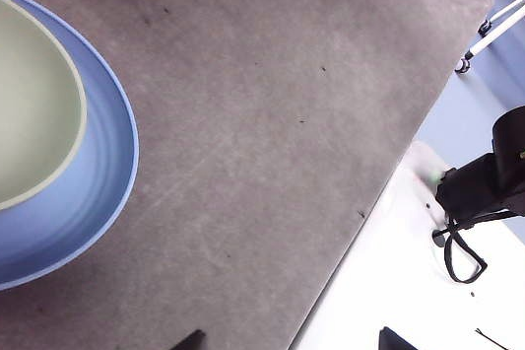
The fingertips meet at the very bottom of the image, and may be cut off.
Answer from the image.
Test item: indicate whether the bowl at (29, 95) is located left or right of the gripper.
Left, that's it.

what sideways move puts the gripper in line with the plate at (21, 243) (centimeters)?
It's 14.2 cm to the left.

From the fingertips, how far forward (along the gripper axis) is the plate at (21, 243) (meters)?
That'd be 0.112 m.

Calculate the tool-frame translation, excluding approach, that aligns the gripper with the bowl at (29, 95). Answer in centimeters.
You'd move 15.4 cm to the left and 5.5 cm up.

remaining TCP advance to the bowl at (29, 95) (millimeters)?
Around 166 mm forward.

